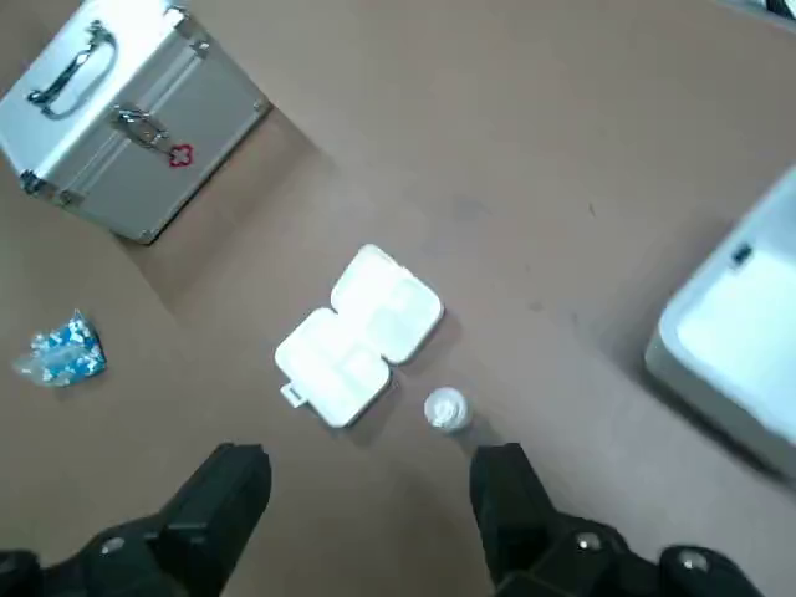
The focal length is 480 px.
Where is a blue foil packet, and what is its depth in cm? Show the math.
Location: (61, 352)
Edge pixels: (27, 377), (98, 336)
Size in the image = √((98 - 27)² + (377 - 336)²) = 82 px
True size ≈ 9.9 cm
Distance = focal length × true size / size in the image = 480 × 9.9 / 82 = 58.0 cm
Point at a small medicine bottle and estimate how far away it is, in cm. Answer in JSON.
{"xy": [447, 407], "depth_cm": 38.4}
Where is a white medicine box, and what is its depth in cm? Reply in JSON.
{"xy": [358, 337], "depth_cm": 46.8}
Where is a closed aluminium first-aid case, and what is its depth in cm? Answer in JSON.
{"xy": [123, 118], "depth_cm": 49.2}
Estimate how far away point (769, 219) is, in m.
0.284
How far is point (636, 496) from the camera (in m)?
0.365
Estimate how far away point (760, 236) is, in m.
0.285
